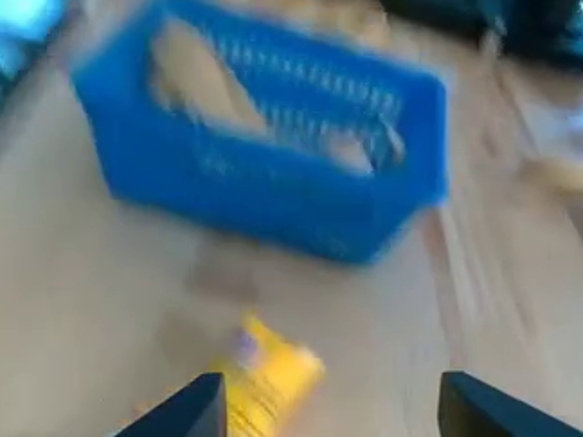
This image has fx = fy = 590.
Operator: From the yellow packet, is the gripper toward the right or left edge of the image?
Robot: right
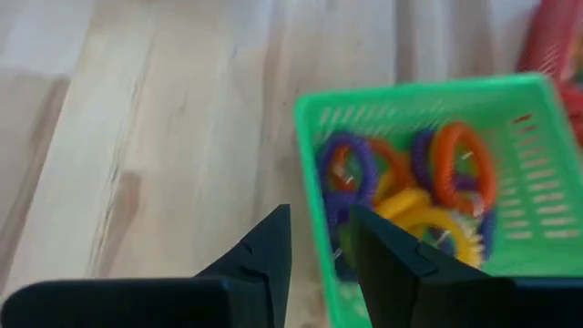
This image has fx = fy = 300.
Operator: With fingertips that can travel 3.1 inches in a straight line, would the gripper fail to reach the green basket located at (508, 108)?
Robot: yes
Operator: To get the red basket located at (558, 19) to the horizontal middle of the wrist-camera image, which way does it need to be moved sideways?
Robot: left
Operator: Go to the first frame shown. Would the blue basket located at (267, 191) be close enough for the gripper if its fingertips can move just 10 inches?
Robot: yes
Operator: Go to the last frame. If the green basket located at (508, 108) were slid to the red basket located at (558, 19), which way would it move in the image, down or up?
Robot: up
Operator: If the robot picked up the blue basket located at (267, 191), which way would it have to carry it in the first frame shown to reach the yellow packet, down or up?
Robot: down
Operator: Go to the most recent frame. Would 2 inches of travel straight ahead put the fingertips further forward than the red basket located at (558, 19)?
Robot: no
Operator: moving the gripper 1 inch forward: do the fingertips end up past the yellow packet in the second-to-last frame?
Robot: no
